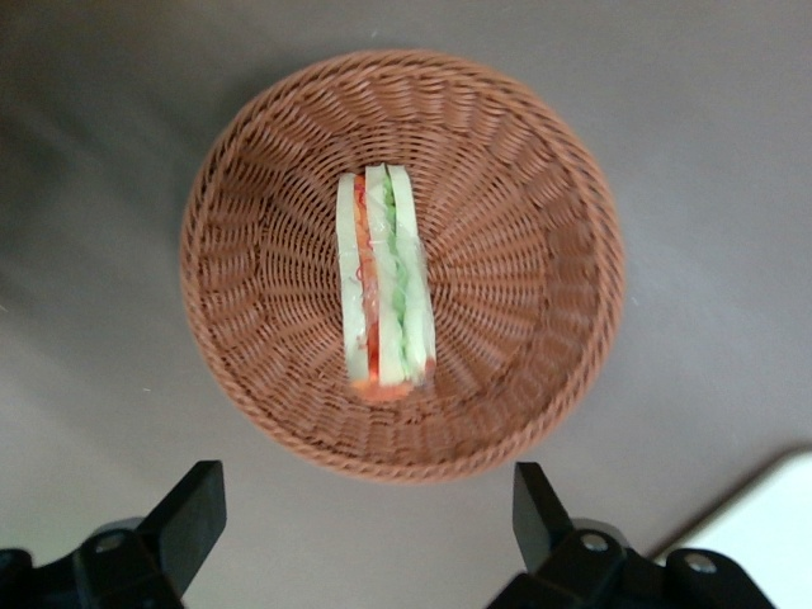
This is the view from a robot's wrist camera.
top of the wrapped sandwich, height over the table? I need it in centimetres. 12.9
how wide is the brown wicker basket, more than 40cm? nope
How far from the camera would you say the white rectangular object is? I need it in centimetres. 41.2
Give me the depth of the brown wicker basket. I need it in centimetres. 34.8
